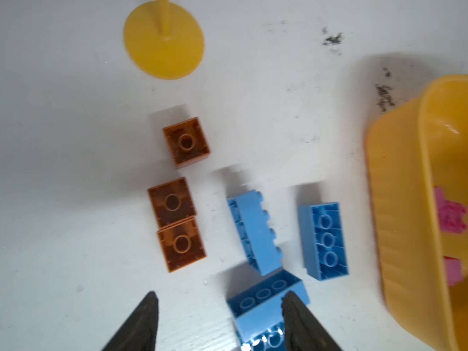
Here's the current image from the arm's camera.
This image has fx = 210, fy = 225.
Prompt: From the camera's view, is it untrue that the blue brick seen at [321, 227] is not to the left of the brown-orange studded plastic brick seen at [184, 135]?
Response: no

Prompt: Scanning the photo from top to bottom, which of the brown-orange studded plastic brick seen at [184, 135] or the blue brick seen at [321, 227] would you reach last?
Response: the blue brick

Prompt: With a barrier placed midway between the blue brick seen at [321, 227] and the brown-orange studded plastic brick seen at [184, 135], which side of it in the image, right or left, would the arm reach to grab the brown-orange studded plastic brick seen at [184, 135]?
Response: left

Prompt: Suppose the gripper picks items starting from the bottom of the frame and working up. Which of the blue brick seen at [321, 227] or the brown-orange studded plastic brick seen at [184, 135] does it pick second?
Response: the brown-orange studded plastic brick

